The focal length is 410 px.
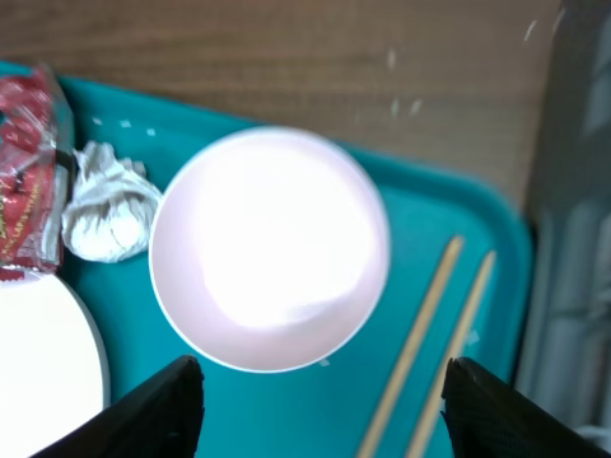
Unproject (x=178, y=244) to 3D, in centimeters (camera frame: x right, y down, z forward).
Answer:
(-6.9, 0.9, 23.0)

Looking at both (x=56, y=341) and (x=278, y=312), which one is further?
(x=56, y=341)

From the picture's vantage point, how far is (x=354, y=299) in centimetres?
21.2

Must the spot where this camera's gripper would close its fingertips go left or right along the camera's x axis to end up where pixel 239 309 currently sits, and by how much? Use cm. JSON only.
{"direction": "left", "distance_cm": 4.1}

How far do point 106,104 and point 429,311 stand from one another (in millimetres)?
248

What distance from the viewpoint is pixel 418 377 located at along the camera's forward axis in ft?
0.762

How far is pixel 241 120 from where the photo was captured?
10.47 inches

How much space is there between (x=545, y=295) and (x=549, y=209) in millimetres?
47

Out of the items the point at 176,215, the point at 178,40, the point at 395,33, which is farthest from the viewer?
the point at 178,40

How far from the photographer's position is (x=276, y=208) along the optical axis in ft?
0.817

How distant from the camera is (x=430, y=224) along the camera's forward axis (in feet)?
0.804

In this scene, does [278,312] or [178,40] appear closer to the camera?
[278,312]

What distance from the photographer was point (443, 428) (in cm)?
22.4

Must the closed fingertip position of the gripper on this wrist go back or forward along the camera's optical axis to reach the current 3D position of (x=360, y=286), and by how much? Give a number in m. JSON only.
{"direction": "forward", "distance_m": 0.118}

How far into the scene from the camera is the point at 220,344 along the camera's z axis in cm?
21.9

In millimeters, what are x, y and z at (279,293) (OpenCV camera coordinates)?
(-15, 38, 244)

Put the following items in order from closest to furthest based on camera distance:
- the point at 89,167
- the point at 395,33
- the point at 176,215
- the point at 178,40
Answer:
the point at 176,215, the point at 89,167, the point at 395,33, the point at 178,40

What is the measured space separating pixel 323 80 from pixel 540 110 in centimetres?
13.7

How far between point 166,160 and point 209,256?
0.256 ft

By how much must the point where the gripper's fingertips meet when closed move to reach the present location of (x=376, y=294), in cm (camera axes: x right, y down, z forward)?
(3.0, -0.3, 10.3)

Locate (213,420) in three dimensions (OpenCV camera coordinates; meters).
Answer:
(-0.054, 0.114, 0.247)

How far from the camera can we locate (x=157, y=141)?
27.9 cm

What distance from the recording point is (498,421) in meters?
0.067

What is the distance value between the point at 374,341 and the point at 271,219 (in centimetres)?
9.4

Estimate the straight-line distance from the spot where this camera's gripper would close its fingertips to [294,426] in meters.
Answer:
0.165

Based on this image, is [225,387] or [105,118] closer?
[225,387]
